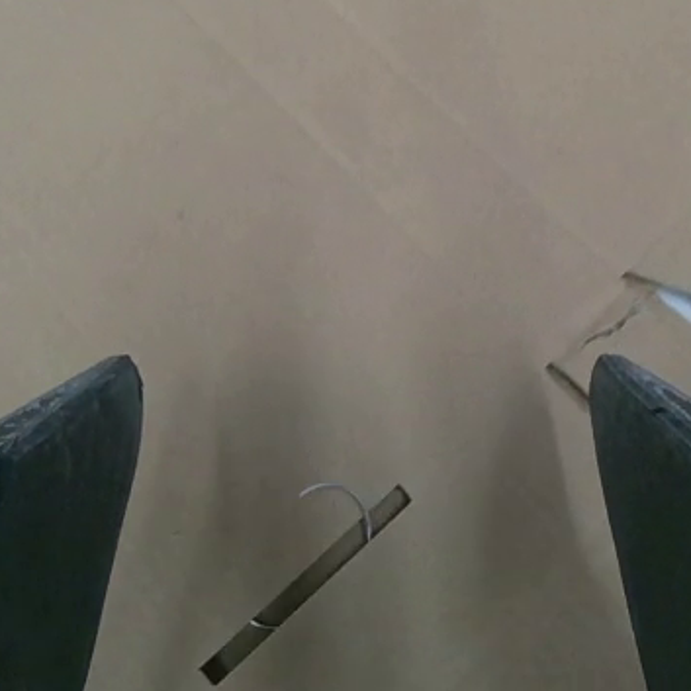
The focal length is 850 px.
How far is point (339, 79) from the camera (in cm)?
20.9
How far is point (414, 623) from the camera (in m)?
0.159
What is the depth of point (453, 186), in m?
0.199
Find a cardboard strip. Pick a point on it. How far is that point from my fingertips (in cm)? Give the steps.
Where the fingertips would meet: pixel (367, 379), depth ≈ 14.9 cm
Cardboard strip: pixel (363, 531), depth ≈ 16.5 cm
Ahead = object depth − fingertip depth = 16.5 − 14.9 = 1.6 cm
Right of the fingertips ≈ -0.1 cm
Down from the fingertips ≈ 3.2 cm
Total distance = √(ahead² + right² + down²) = √(1.6² + (-0.1)² + 3.2²) = 3.6 cm
